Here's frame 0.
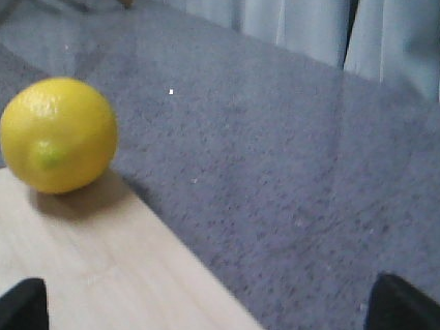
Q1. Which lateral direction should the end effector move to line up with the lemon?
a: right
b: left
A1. b: left

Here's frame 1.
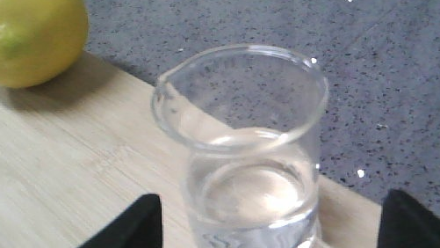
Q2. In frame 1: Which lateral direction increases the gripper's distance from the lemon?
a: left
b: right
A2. b: right

